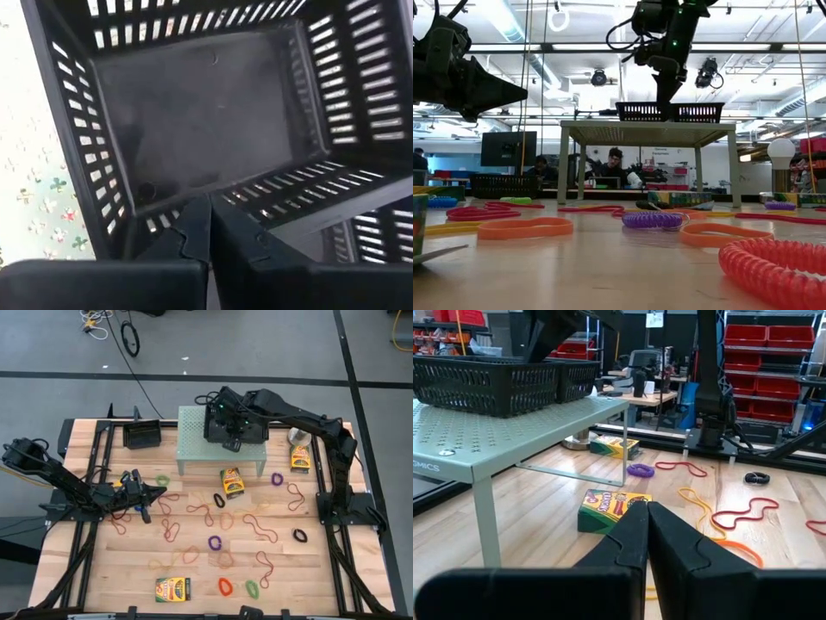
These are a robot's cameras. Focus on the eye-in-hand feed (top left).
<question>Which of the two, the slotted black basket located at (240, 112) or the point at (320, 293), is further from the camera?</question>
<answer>the slotted black basket located at (240, 112)</answer>
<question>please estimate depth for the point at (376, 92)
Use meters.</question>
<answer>Approximately 0.152 m.</answer>
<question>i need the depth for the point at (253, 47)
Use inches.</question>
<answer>6.6 in from the camera.</answer>
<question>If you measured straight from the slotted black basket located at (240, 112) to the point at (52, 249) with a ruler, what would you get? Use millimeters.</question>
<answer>Just about 125 mm.</answer>
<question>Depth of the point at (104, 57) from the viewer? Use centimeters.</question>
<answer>Depth: 14.1 cm.</answer>
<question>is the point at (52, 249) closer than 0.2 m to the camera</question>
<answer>yes</answer>
